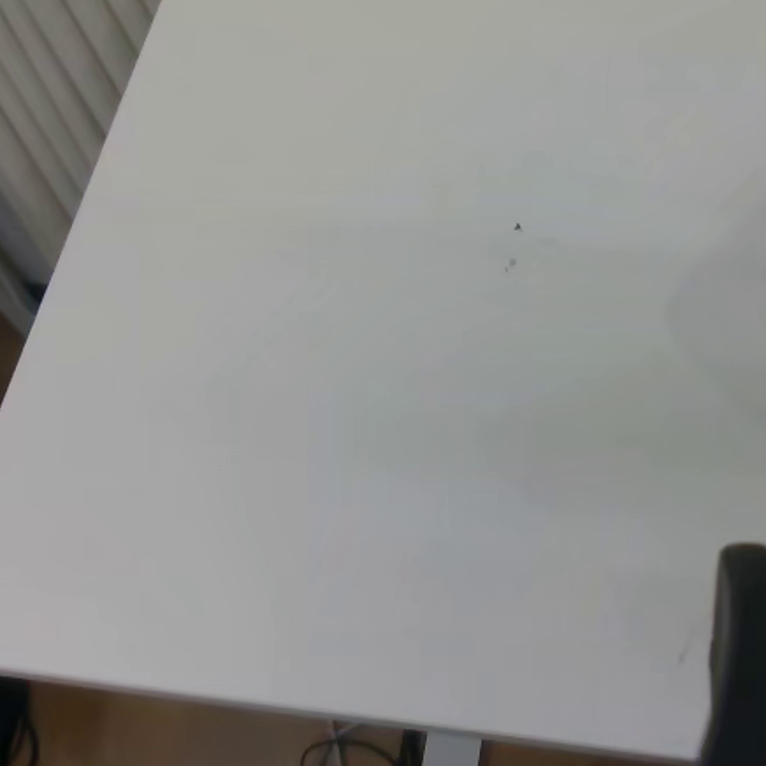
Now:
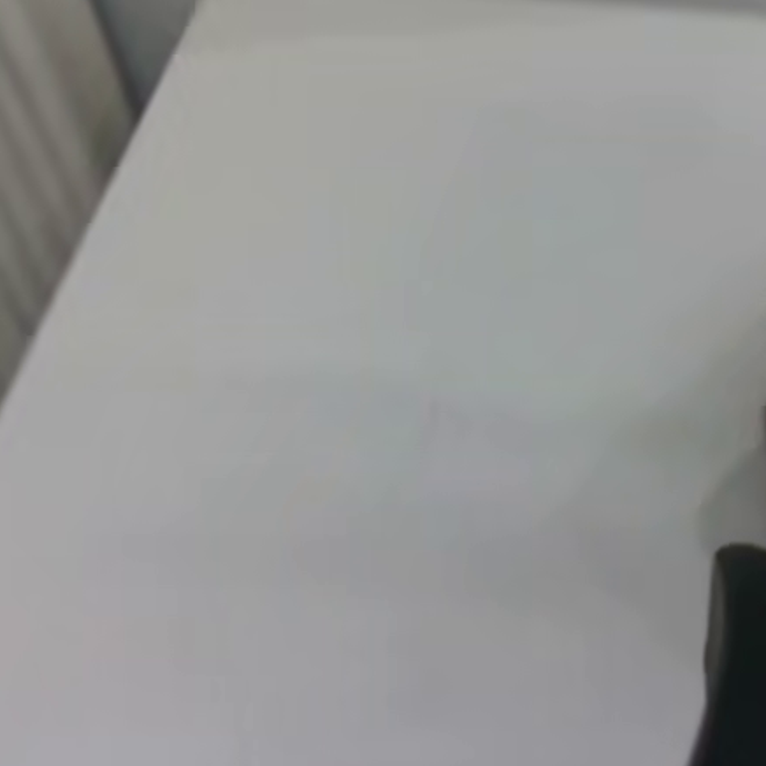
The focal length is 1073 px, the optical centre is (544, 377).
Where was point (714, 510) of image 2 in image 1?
out of view
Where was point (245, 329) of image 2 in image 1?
[322, 126]
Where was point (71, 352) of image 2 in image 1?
[145, 156]
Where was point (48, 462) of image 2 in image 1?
[131, 271]
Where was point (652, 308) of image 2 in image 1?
[764, 86]
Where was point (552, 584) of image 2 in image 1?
[658, 387]
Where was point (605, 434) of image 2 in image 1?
[712, 228]
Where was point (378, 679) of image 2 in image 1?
[479, 484]
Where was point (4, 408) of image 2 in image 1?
[82, 216]
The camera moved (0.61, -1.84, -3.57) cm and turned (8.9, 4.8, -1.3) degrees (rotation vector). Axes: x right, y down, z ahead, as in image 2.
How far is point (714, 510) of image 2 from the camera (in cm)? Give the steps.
In image 1: out of view, so can't triangulate
Estimated depth ~ 52.8 cm
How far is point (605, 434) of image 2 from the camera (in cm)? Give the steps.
In image 1: (712, 228)
Lens distortion: small
With the camera's turn undone = (712, 228) rotated by (-8.9, -4.8, 1.3) degrees = (621, 399)
Parallax in y = 399 - 434 = -35 px
Pixels from centre = 399 - 377 = 22 px
Depth = (focal length * move down - pixels from centre * move ahead) / parallax = (1073 * (-1.84) - 22 * (-3.57)) / (-35) = (-1974.32 - (-78.54)) / (-35) = -1895.78 / (-35) = 54.2 cm
